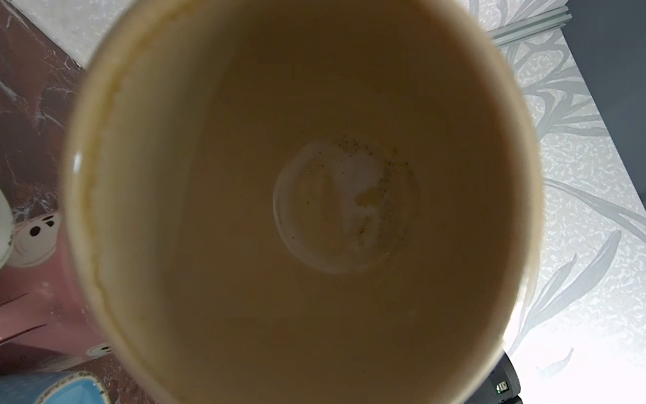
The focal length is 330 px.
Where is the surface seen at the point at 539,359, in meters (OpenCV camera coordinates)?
(0.448, 0.306, 0.669)

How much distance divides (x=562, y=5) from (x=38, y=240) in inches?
41.38

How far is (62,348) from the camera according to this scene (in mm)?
162

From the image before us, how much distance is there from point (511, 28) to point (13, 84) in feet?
3.018

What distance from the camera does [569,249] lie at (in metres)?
0.719

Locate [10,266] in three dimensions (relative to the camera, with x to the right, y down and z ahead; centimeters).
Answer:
(-15.3, 3.0, 15.8)

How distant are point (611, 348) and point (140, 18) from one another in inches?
36.59

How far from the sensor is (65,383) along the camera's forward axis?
0.474ft

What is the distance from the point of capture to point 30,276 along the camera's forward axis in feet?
0.509

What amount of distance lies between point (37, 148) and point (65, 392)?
0.926ft

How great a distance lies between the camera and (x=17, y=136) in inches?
12.19

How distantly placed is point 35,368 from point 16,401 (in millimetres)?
44

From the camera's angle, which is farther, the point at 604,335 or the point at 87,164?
the point at 604,335

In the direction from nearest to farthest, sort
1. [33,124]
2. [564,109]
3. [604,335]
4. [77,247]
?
1. [77,247]
2. [33,124]
3. [604,335]
4. [564,109]

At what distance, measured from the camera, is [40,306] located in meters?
0.152

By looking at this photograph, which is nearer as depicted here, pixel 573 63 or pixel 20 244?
pixel 20 244

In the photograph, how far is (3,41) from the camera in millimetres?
337

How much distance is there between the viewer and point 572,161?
76.2cm

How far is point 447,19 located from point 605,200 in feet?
2.975

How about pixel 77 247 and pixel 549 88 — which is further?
pixel 549 88

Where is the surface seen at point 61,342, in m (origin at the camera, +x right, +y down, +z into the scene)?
(-0.132, 0.066, 0.160)

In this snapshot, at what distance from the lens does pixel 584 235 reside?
0.724 metres

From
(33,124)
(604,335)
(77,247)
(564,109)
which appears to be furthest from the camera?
(564,109)
